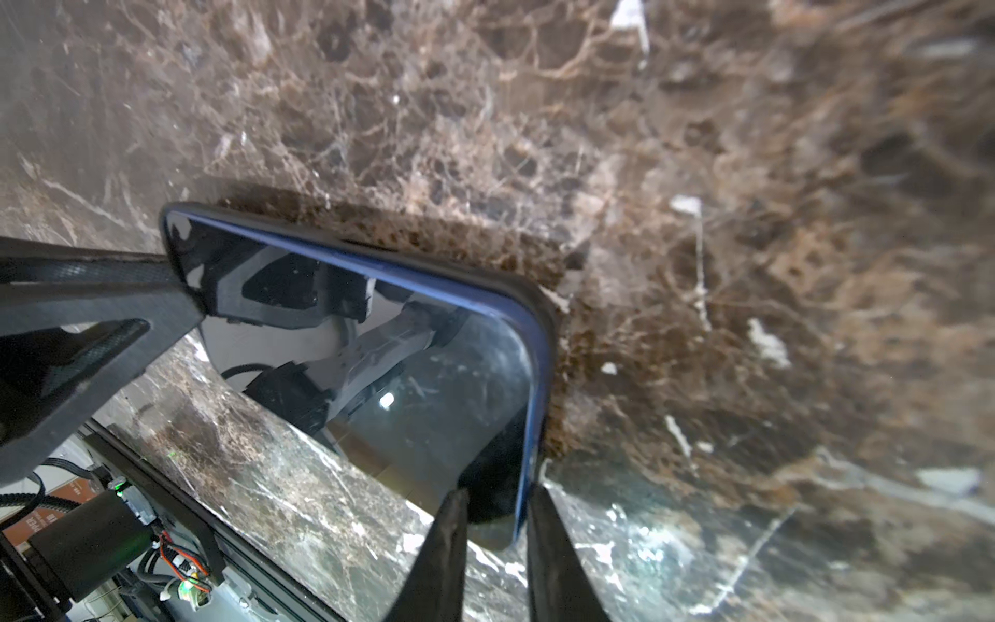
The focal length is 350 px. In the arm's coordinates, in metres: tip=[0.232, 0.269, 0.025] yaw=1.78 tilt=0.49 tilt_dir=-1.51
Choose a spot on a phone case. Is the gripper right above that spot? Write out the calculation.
Phone case: at (550, 333)
Going straight down, the gripper lands at: (493, 508)
Error right in the image ~ 0.010 m
Error up in the image ~ 0.048 m
Image right, in the arm's axes = (cos(yaw), sin(yaw)) = (cos(1.78), sin(1.78)) = (-0.208, 0.978)
Image up, in the arm's axes = (-sin(yaw), cos(yaw)) = (-0.978, -0.208)
Move = error right * image right + error up * image up = 0.010 * (-0.208, 0.978) + 0.048 * (-0.978, -0.208) = (-0.049, 0.000) m
Goal = tip + move = (0.232, 0.269) + (-0.049, 0.000) = (0.183, 0.269) m
Distance to move = sqrt((-0.049)**2 + 0.000**2) = 0.049 m
Lined up (within 0.02 m)? 0.049 >= 0.02, so no
